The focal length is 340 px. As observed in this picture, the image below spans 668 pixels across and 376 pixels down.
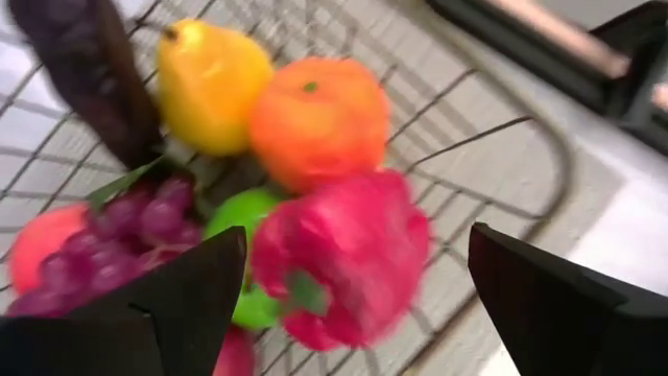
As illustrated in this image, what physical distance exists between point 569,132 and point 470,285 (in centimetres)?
12.6

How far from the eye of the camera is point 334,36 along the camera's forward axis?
244 mm

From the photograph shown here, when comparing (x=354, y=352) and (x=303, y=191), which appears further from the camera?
(x=354, y=352)

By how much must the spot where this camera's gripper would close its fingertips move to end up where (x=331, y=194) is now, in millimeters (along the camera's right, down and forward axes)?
(-11, -15, 25)

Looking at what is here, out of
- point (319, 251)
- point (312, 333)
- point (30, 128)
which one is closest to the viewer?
point (319, 251)

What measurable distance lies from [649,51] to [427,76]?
130 millimetres

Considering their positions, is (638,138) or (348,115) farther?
(638,138)

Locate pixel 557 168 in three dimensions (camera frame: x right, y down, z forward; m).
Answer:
(0.156, -0.012, 0.233)

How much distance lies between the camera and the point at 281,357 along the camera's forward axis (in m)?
0.256

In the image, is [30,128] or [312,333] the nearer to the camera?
[312,333]

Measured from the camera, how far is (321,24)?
0.802ft

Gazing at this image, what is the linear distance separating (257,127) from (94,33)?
0.250 feet

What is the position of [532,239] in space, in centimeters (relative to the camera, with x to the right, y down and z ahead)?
(14.0, 3.7, 23.6)

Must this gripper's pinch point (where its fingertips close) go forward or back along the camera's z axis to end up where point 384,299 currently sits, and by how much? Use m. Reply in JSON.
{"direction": "forward", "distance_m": 0.023}

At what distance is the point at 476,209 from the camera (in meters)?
0.239

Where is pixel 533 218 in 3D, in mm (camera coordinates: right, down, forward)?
(141, 23, 236)

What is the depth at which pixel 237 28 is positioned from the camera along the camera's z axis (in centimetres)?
24.9

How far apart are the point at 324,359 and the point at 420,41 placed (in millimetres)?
242

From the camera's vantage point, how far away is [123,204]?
189 mm

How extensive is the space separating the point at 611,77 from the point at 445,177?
0.122 meters

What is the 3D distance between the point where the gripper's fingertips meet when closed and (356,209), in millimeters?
25

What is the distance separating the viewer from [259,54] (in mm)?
191

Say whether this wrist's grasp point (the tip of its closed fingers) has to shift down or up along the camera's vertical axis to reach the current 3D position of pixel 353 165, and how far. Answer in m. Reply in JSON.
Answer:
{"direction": "up", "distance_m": 0.029}

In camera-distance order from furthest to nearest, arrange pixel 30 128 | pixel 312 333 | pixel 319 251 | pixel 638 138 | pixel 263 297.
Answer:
pixel 30 128 > pixel 638 138 > pixel 263 297 > pixel 312 333 > pixel 319 251

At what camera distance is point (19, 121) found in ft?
0.873

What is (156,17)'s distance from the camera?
0.253 metres

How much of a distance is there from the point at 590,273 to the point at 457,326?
19.2cm
